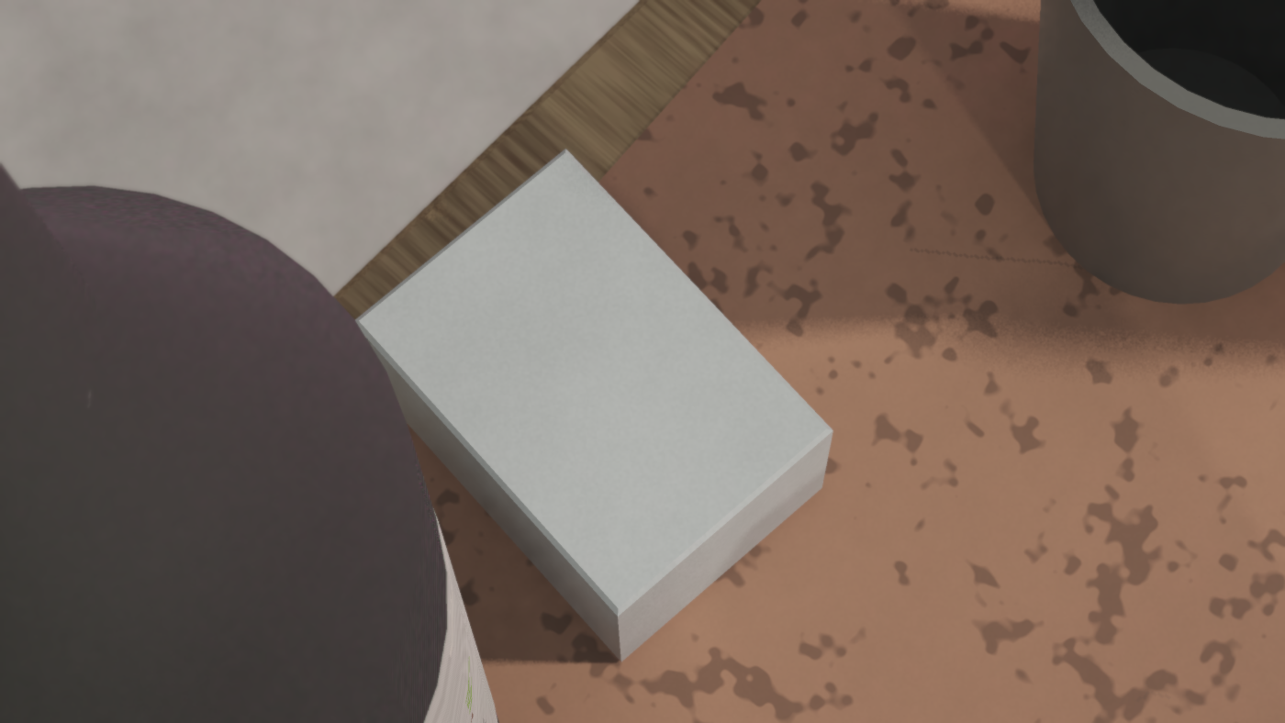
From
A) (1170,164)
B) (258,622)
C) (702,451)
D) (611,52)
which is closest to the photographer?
(258,622)

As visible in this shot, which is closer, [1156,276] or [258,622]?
[258,622]

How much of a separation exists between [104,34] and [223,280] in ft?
4.12

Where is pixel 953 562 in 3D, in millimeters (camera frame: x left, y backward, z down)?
(-53, -470, 34)

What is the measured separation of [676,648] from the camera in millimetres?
466

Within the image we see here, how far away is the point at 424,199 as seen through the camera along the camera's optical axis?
1.45 meters

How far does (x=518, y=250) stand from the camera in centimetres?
45.1

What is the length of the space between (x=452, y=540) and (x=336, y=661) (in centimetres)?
20.4

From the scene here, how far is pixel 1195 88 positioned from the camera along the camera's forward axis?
49.3 centimetres

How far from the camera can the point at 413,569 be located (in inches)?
10.97

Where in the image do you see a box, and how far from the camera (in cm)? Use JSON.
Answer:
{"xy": [596, 403], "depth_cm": 44.2}

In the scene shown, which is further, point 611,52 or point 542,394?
point 611,52

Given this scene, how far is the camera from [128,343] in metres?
0.24

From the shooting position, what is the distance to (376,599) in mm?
272

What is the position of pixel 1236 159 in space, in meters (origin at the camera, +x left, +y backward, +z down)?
(-0.086, -0.399, -0.029)

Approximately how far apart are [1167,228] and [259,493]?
22.6 centimetres

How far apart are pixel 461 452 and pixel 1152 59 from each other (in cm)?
14.7

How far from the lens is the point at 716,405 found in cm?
44.2
